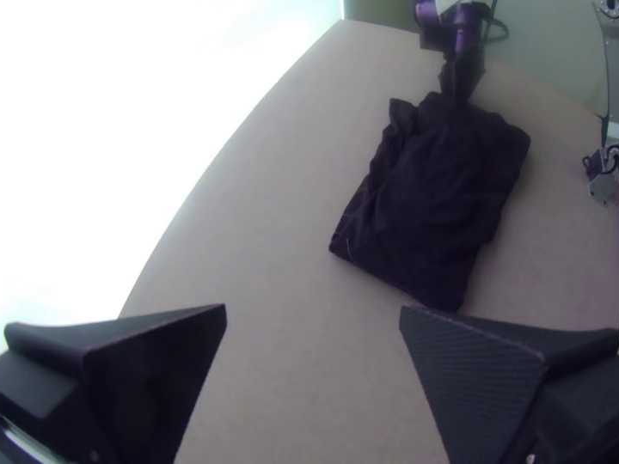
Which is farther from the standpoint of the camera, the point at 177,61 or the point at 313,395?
the point at 177,61

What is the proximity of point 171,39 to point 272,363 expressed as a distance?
521mm

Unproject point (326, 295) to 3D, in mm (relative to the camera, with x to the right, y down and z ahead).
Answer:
(21, 77, 358)

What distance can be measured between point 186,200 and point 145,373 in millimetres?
426

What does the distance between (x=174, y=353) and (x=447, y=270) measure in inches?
12.65

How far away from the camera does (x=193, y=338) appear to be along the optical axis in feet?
0.26

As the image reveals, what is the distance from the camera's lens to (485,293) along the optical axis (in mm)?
331

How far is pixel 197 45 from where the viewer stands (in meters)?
0.44

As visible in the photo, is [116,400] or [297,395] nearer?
[116,400]

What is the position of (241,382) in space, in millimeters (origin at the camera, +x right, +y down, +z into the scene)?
(-84, 184, 324)

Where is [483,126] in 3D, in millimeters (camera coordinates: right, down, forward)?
(276, -169, 392)

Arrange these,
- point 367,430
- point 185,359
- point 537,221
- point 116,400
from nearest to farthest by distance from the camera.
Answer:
point 116,400, point 185,359, point 367,430, point 537,221

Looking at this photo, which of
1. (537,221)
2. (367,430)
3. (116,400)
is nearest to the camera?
(116,400)

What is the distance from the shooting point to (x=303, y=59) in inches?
22.16

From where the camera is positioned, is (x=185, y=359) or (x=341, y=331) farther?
(x=341, y=331)

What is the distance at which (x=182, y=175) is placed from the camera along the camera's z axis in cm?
50.0

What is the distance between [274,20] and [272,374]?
0.73m

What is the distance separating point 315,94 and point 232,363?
0.47 m

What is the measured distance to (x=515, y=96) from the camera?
0.47 meters

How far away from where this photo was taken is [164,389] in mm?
63

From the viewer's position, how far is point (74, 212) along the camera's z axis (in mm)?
353

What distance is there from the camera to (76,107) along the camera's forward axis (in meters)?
0.29

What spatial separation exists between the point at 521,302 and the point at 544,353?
375 mm
